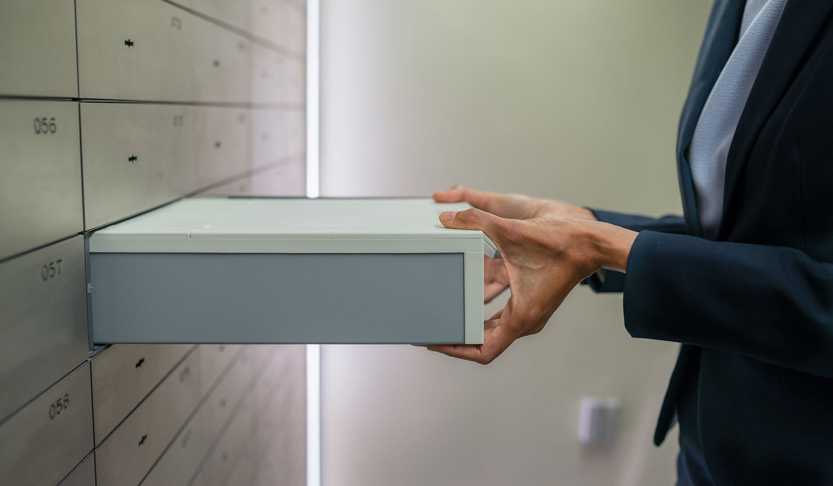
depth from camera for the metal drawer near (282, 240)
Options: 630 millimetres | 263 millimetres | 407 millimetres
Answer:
630 millimetres
